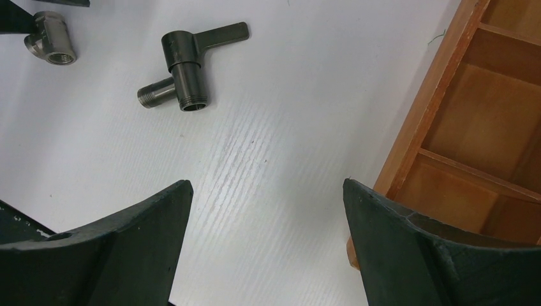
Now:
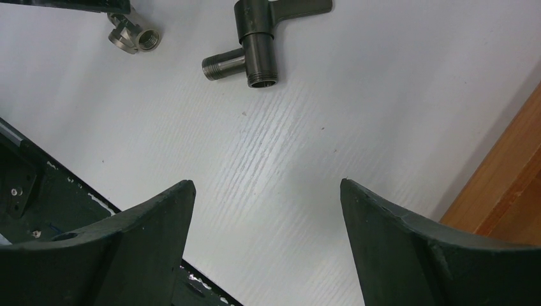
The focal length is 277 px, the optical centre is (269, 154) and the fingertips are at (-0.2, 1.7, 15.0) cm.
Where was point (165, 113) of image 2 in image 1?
[108, 142]
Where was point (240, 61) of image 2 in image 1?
[171, 88]
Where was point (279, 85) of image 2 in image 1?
[209, 107]
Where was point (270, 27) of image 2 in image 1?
[195, 56]
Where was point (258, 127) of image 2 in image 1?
[196, 146]
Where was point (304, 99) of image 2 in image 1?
[234, 117]
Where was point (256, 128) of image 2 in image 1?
[194, 148]
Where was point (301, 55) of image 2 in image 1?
[227, 78]
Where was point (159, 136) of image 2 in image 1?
[104, 164]
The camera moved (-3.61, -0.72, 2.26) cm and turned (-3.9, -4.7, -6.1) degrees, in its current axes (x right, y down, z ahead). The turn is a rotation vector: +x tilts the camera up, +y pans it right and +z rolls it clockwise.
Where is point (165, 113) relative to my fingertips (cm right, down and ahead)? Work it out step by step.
Match in image 1: (108, 142)
Lens distortion: small
With the camera's turn undone = (108, 142) rotated by (3.9, 4.7, 6.1) degrees = (139, 109)
Shift in x = 139 - 165 = -26 px
Pixels from centre = 139 - 269 = -130 px
Depth = (focal length * move right - pixels from centre * move ahead) / shift = (277 * (-3.61) - (-130) * 2.26) / (-26) = (-999.97 - (-293.8)) / (-26) = -706.17 / (-26) = 27.2 cm
Right of the camera = (x - centre x) * depth / focal length = (165 - 269) * 27.2 / 277 = -10.2 cm
Down from the camera = (y - centre y) * depth / focal length = (113 - 154) * 27.2 / 277 = -4.0 cm
From the fingertips = (right, down, depth) - fingertips = (-10.2, -4.0, 27.2) - (-0.2, 1.7, 15.0) = (-10.0, -5.7, 12.2) cm
Would closing now pinch that exact spot? no
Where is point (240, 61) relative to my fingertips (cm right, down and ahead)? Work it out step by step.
Match in image 1: (171, 88)
Lens distortion: small
With the camera's turn undone = (171, 88) rotated by (3.9, 4.7, 6.1) degrees = (203, 61)
Shift in x = 203 - 240 = -37 px
Pixels from centre = 203 - 269 = -66 px
Depth = (focal length * move right - pixels from centre * move ahead) / shift = (277 * (-3.61) - (-66) * 2.26) / (-37) = (-999.97 - (-149.16)) / (-37) = -850.81 / (-37) = 23.0 cm
Right of the camera = (x - centre x) * depth / focal length = (240 - 269) * 23.0 / 277 = -2.4 cm
Down from the camera = (y - centre y) * depth / focal length = (61 - 154) * 23.0 / 277 = -7.7 cm
From the fingertips = (right, down, depth) - fingertips = (-2.4, -7.7, 23.0) - (-0.2, 1.7, 15.0) = (-2.2, -9.4, 8.0) cm
Would closing now pinch that exact spot? no
